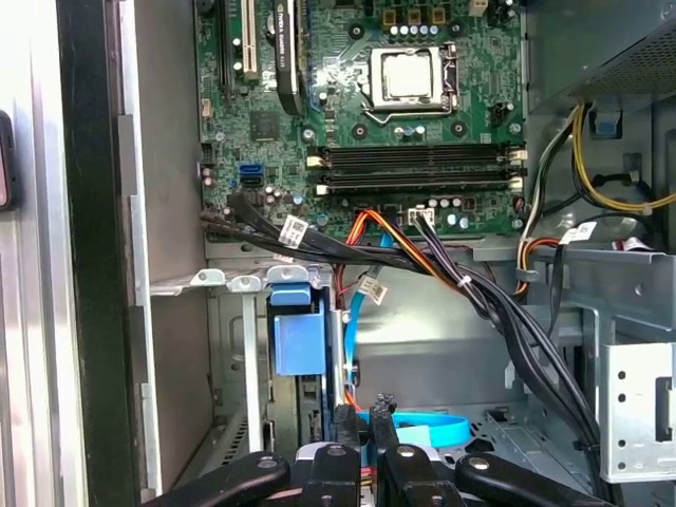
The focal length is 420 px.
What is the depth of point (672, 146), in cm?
31.4
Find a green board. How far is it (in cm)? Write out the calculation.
Position in the image: (247, 127)
Edge pixels: (200, 119), (520, 117)
Size in pixels = √((520 - 200)² + (119 - 117)²) = 320 px
Actual size ≈ 24.3 cm
Depth = focal length × actual size / size in pixels = 420 × 24.3 / 320 = 31.9 cm
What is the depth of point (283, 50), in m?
0.24
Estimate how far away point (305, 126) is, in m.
0.32
